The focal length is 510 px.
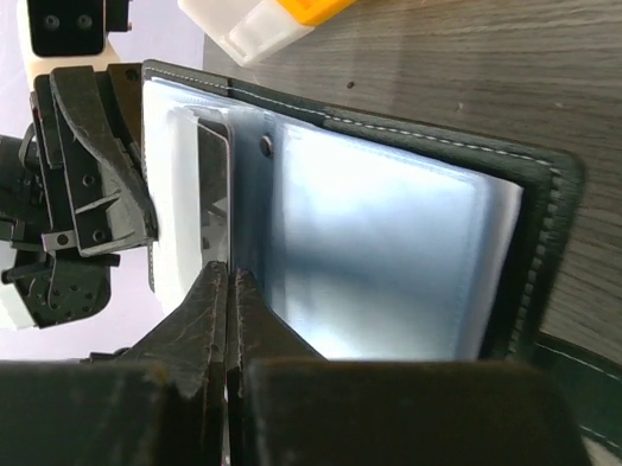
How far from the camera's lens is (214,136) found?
159mm

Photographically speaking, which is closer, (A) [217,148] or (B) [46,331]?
(A) [217,148]

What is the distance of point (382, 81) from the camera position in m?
0.255

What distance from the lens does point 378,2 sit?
25.6 cm

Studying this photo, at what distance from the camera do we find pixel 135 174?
21.6cm

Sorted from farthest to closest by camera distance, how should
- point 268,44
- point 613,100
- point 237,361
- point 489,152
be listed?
point 268,44
point 613,100
point 489,152
point 237,361

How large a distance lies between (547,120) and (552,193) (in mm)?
86

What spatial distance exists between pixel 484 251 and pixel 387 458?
0.072m

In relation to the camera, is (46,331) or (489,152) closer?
(489,152)

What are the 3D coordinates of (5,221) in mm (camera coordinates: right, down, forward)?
(-208, -8, 324)

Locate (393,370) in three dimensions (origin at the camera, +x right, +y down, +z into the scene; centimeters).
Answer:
(0.5, 0.9, 3.5)

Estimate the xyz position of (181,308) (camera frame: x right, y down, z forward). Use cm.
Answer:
(-2.6, 1.5, 10.1)

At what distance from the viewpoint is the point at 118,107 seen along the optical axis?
0.252 m

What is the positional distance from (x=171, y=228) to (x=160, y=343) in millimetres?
103

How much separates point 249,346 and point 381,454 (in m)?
0.055

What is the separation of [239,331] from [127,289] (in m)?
0.747

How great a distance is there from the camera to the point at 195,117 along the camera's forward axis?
0.164 meters

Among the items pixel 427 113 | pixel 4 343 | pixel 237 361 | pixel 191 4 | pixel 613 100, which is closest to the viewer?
pixel 237 361

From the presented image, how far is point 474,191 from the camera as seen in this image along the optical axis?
3.85 inches

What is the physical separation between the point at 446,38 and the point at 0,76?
0.620m

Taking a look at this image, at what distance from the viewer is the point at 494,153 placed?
99 millimetres

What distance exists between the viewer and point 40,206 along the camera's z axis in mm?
330

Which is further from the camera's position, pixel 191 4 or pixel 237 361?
pixel 191 4
